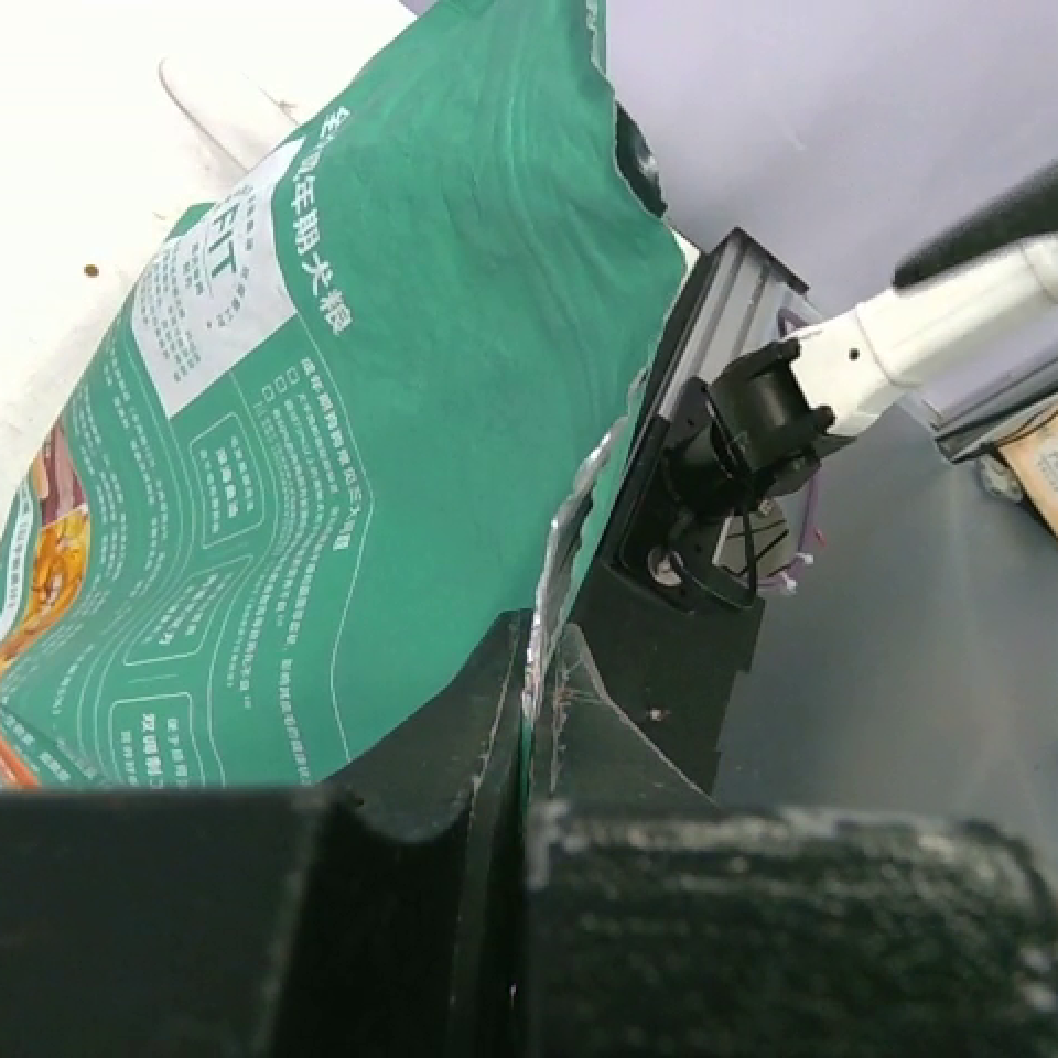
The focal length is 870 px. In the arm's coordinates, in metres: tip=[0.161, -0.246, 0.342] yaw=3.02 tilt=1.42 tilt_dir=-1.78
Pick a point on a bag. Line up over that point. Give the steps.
Bag: at (294, 490)
Spot straight below the gripper: (215, 869)
Gap right in the picture ≈ -0.040 m (measured parallel to the ground, though from here the point appears right of the landing spot)
Gap up in the picture ≈ 0.038 m
Picture right, in the arm's axes = (cos(yaw), sin(yaw)) = (cos(3.02), sin(3.02)) = (-0.993, 0.121)
Picture up, in the arm's axes = (-sin(yaw), cos(yaw)) = (-0.121, -0.993)
Move = gap right × picture right + gap up × picture up = -0.040 × (-0.993, 0.121) + 0.038 × (-0.121, -0.993) = (0.035, -0.043) m
New position = tip + move = (0.161, -0.246) + (0.035, -0.043) = (0.196, -0.289) m
Distance to move = √(0.035² + (-0.043)²) = 0.055 m
Lined up before the move (within 0.02 m)? 0.055 ≥ 0.02, so no
